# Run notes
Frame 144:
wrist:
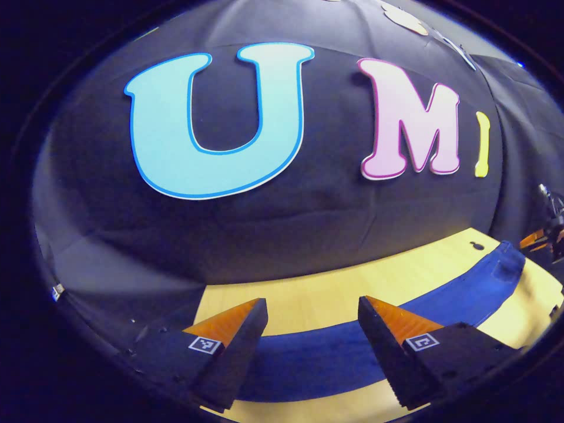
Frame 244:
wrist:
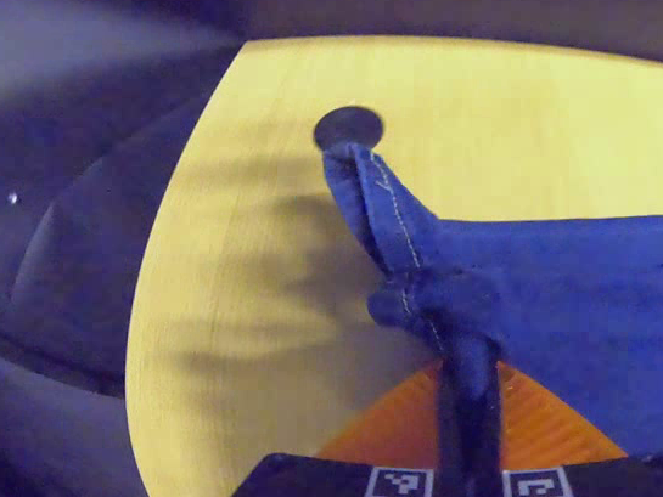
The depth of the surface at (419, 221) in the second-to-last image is 15.8 inches.
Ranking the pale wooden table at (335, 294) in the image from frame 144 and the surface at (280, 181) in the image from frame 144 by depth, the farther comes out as the pale wooden table at (335, 294) in the image from frame 144.
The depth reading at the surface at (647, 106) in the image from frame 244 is 7.7 inches.
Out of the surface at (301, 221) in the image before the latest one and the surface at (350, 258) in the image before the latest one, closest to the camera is the surface at (301, 221) in the image before the latest one.
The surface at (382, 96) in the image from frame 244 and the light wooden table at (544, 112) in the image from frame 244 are 4.3 inches apart.
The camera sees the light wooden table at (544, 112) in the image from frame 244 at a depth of 8.2 inches.
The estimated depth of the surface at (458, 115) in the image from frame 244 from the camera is 8.6 inches.
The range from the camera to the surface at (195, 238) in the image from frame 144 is 13.3 inches.
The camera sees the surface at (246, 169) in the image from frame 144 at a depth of 11.1 inches.
